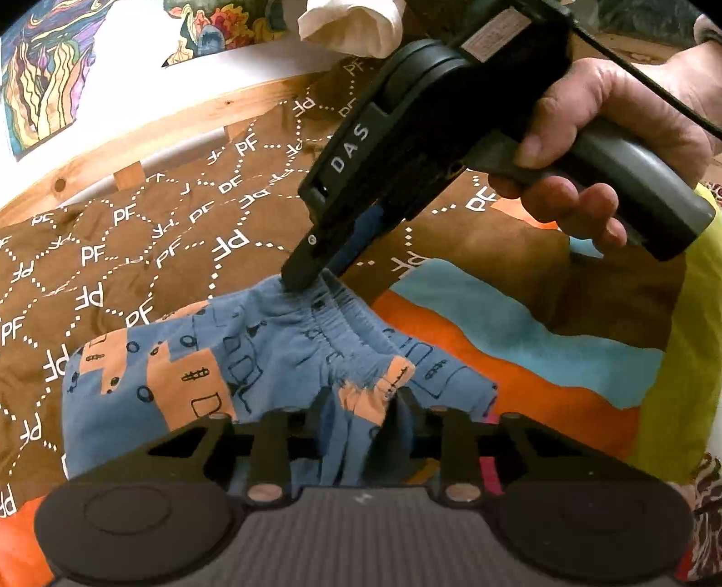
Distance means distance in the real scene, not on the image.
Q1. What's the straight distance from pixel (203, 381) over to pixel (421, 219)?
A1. Around 9.3 in.

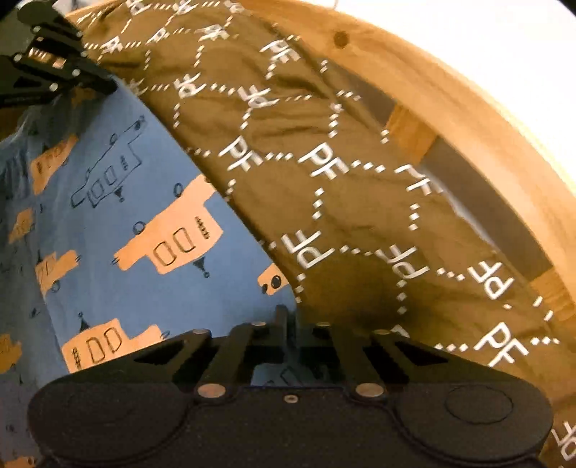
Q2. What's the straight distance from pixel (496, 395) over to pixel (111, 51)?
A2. Around 15.9 in.

